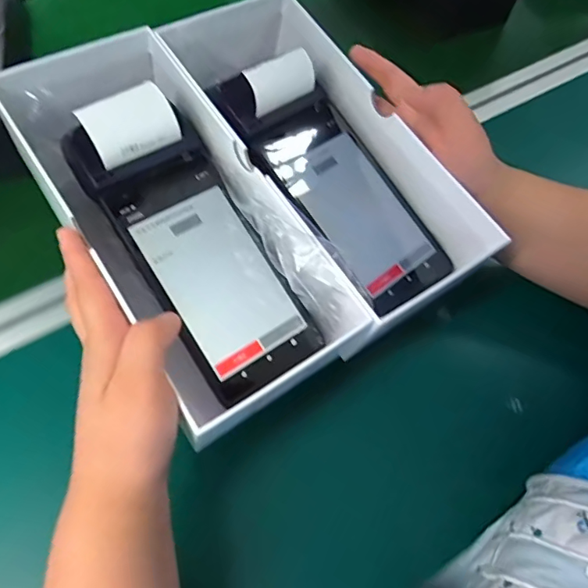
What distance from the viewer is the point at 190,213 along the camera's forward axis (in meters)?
0.325

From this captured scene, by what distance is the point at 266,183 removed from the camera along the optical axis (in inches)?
12.12

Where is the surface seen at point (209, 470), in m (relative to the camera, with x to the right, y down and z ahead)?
(-0.058, 0.121, 0.338)

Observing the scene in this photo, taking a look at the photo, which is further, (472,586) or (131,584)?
(472,586)

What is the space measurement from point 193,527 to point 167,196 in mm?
220

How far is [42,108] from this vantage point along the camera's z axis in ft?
1.094

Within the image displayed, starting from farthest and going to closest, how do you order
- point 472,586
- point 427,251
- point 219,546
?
point 427,251 → point 219,546 → point 472,586

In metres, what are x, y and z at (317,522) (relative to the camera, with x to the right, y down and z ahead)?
(0.016, 0.155, 0.340)

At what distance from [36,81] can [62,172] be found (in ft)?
0.203

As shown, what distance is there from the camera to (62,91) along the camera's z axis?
337mm

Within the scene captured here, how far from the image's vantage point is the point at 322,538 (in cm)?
33.7

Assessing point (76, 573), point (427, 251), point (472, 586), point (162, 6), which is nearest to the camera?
point (76, 573)

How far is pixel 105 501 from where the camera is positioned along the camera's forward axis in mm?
229

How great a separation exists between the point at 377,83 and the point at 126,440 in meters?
0.306

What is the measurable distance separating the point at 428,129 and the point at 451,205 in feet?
0.186

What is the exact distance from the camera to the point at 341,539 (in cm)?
33.7

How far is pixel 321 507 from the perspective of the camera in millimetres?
344

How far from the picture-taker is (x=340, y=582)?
0.328 meters

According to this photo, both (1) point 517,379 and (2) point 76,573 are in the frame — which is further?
(1) point 517,379

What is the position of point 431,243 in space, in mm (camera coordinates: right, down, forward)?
(106, -39, 381)

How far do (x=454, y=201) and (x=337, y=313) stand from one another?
121 mm

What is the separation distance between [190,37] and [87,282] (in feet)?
0.696

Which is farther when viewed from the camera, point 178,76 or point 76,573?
point 178,76
